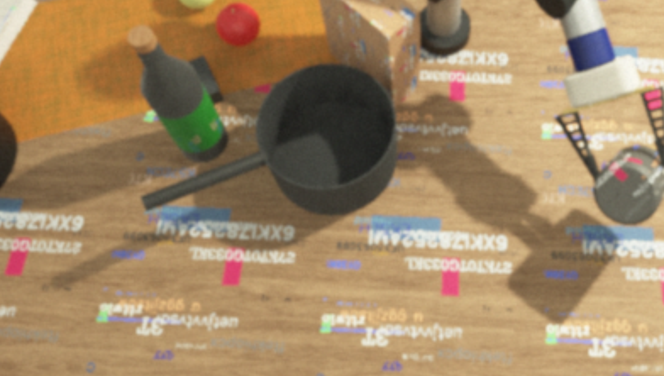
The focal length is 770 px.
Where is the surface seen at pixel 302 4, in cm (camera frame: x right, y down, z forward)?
(-5.1, -31.6, 131.4)

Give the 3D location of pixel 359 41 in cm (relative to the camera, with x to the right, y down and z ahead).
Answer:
(4.1, -21.6, 112.1)

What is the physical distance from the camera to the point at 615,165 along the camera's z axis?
93.6 centimetres

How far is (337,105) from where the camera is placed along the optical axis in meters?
1.23

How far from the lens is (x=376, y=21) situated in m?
1.04

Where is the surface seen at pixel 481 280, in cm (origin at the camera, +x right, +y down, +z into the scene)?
(21.7, 13.3, 110.3)

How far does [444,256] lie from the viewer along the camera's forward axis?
3.682 ft

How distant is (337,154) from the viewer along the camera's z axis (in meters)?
1.20

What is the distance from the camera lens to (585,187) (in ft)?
3.73

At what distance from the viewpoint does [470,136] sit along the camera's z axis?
1188mm

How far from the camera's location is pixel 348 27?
1119 mm

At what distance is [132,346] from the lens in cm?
112.9
